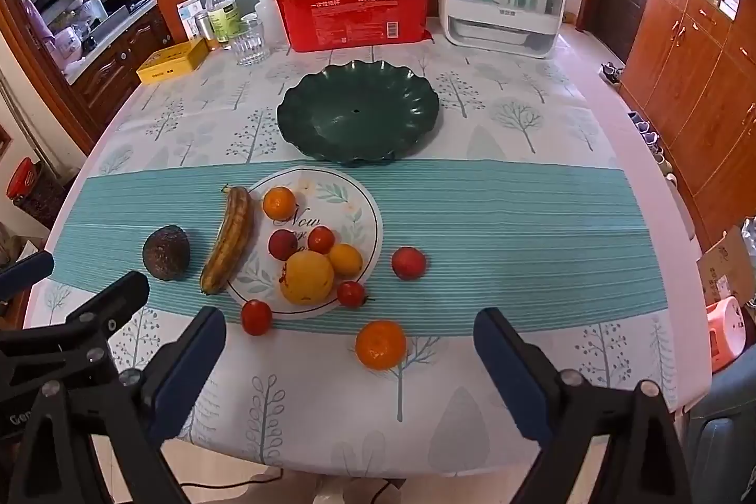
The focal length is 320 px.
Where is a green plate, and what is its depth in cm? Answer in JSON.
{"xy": [349, 113], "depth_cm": 46.6}
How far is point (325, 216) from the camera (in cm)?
38.0
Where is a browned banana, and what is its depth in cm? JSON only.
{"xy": [236, 228], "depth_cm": 34.7}
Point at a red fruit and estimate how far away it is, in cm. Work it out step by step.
Location: (407, 261)
Opposite edges: (391, 263), (426, 263)
Size in the image = 426 - 391 = 35 px
Real size ≈ 3.4 cm
Distance from the camera = focal length * real size / size in the image = 320 * 3.4 / 35 = 31.1 cm
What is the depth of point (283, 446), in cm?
24.5
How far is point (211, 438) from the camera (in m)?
0.25
